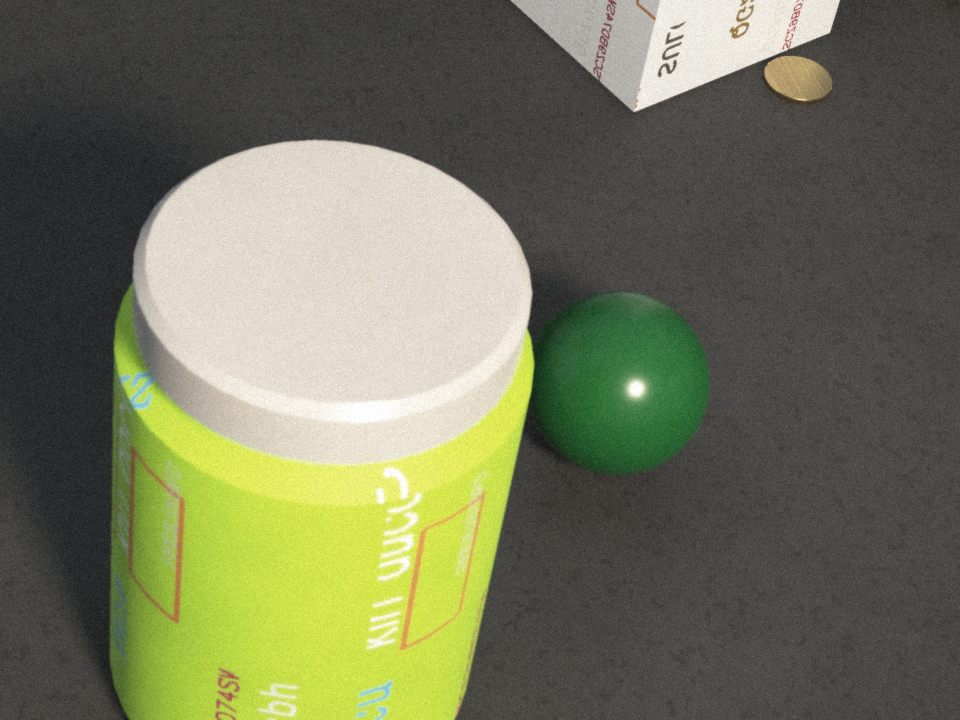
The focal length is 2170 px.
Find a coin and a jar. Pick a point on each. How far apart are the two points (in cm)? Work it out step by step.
Coin: pixel (797, 80), depth ≈ 62.4 cm
Jar: pixel (312, 438), depth ≈ 35.8 cm
Gap across the image ≈ 15.1 cm
Depth gap = 62.4 - 35.8 = 26.6 cm
Distance = sqrt(gap across the image^2 + depth gap^2) = sqrt(15.1^2 + 26.6^2) = 30.6 cm
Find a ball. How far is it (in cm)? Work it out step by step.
Location: (618, 382)
Edge pixels: (613, 474), (626, 291)
Size in pixels = sqrt((626 - 613)^2 + (474 - 291)^2) = 183 px
Real size ≈ 4.2 cm
Depth = focal length * real size / size in pixels = 2170 * 4.2 / 183 = 49.8 cm
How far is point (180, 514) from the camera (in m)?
0.380
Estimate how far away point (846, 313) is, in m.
0.562
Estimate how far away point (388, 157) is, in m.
0.399
